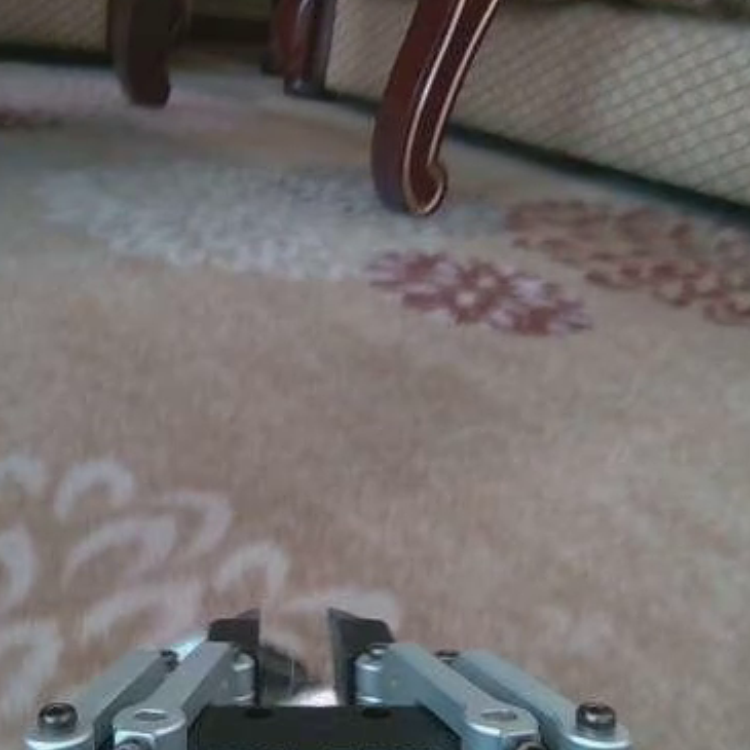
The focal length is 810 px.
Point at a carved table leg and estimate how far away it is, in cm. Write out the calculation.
Pixel: (146, 25)
Endpoints: (111, 23), (172, 30)
Span in the image = √((172 - 111)² + (30 - 23)²) = 61 px
Physical span ≈ 10.9 cm
Distance from the camera = focal length · physical span / span in the image = 810 · 10.9 / 61 = 144.7 cm
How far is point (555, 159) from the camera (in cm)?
152.0
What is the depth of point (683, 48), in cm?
114.8
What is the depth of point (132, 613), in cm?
32.5
